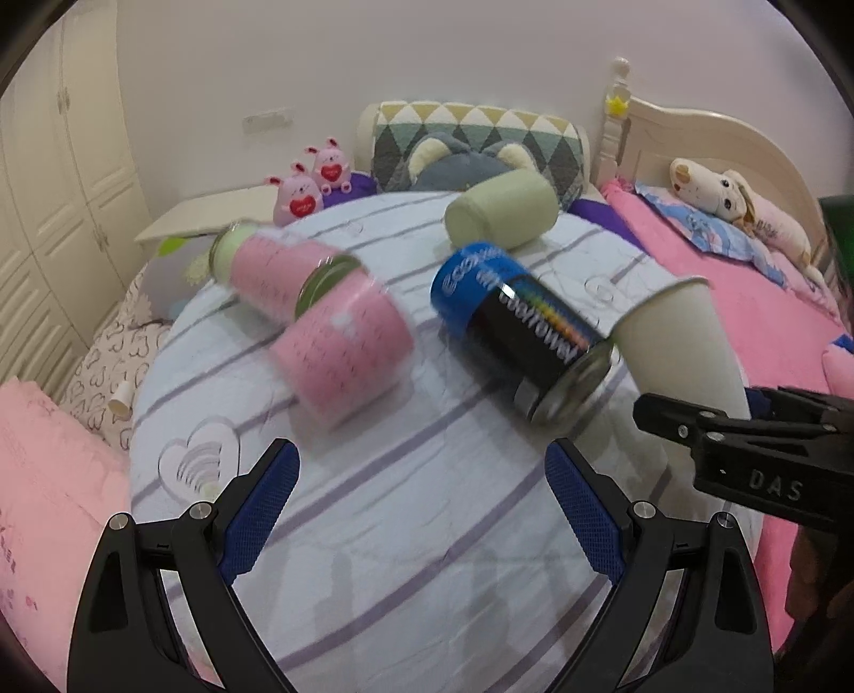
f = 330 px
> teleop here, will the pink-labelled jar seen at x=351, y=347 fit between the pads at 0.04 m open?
No
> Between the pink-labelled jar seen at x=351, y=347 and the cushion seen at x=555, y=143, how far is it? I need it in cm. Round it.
Approximately 101 cm
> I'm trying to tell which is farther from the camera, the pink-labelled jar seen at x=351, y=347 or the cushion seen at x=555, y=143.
The cushion
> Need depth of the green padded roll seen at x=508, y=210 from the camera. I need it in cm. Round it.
Approximately 27 cm
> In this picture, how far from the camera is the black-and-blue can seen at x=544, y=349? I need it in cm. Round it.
Approximately 15 cm
